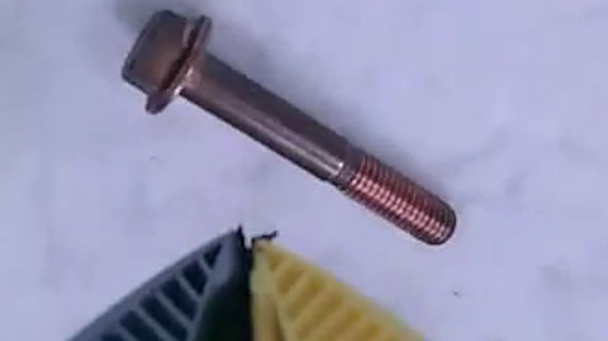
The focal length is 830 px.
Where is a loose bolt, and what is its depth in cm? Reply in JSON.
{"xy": [278, 126], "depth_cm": 16.3}
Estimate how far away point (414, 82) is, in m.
0.169
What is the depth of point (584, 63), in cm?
16.8
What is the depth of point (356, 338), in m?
0.106
